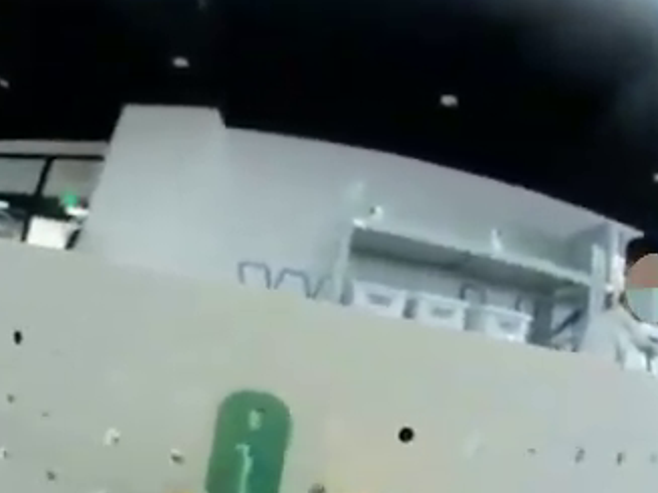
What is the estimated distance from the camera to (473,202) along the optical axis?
2.872 metres

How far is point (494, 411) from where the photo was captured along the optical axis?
13.8cm

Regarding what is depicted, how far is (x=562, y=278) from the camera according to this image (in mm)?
2233

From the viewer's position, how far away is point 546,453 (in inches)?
5.31

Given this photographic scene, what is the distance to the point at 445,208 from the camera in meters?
2.846

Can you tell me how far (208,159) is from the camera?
2.762 metres

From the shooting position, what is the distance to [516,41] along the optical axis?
193.5cm

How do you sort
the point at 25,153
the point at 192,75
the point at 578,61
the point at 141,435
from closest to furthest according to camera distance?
1. the point at 141,435
2. the point at 578,61
3. the point at 192,75
4. the point at 25,153

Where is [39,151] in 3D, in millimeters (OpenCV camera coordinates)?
(-2663, -995, 3289)

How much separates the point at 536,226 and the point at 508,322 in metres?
1.159

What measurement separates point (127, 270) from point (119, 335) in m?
0.024

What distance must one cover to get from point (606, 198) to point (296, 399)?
3.548 metres

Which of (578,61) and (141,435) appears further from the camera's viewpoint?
(578,61)

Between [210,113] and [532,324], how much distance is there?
2639mm

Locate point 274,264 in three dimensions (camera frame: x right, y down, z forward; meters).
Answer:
(-0.340, 0.113, 2.666)

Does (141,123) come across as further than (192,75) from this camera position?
Yes

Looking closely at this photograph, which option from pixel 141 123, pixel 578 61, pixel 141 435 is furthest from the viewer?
pixel 141 123

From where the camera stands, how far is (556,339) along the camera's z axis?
2513 mm

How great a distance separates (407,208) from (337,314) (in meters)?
2.750

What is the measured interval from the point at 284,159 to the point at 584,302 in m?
2.174

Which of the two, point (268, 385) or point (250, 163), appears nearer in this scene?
point (268, 385)

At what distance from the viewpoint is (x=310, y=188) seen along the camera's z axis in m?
2.824

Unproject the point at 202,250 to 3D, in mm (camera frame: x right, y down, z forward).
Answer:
(-792, 18, 2603)
